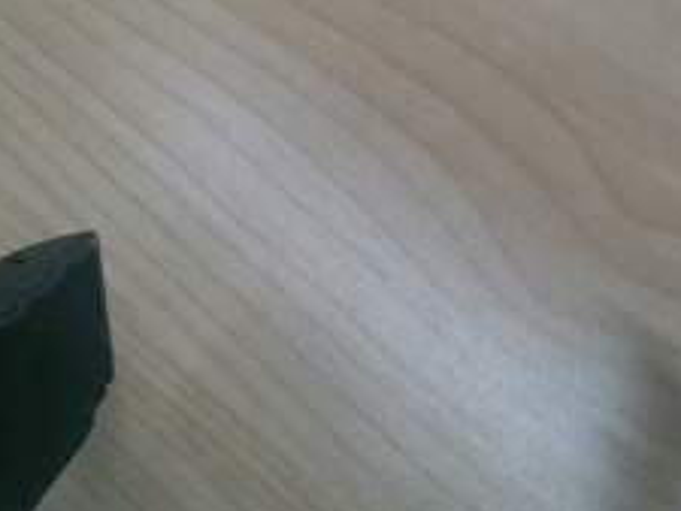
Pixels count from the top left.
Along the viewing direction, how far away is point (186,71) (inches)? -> 5.5
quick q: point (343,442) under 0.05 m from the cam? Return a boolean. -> false
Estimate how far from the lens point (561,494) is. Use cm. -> 10.3
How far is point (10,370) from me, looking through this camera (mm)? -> 69
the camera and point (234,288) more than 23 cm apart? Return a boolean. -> false
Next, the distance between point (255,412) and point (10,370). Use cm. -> 4.7
